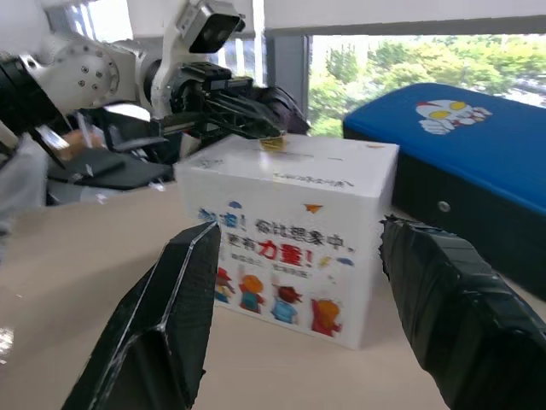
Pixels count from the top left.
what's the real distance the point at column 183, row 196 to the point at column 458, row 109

That's roughly 35.7cm.

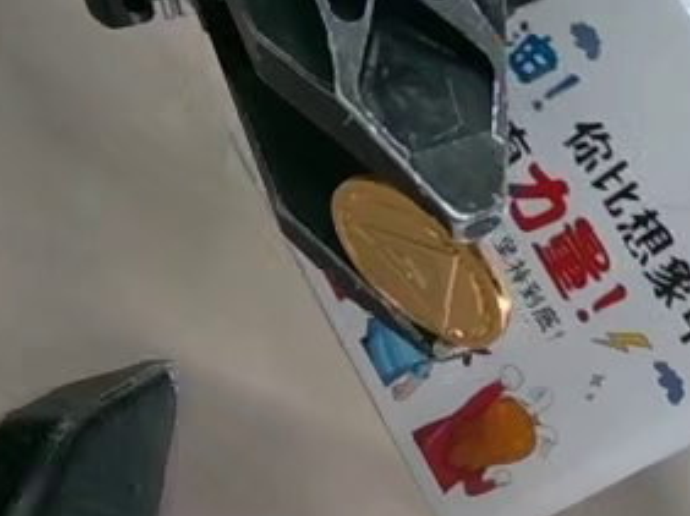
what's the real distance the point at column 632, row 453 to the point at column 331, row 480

That's roughly 8.4cm.

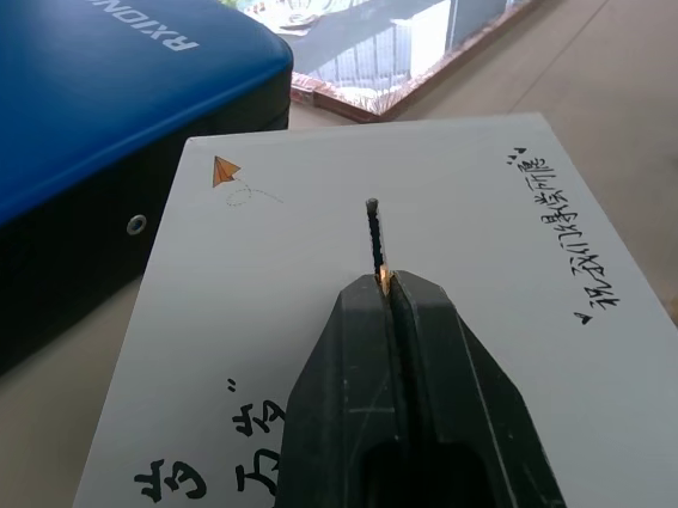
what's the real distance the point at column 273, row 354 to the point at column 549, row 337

That's roughly 6.0cm.

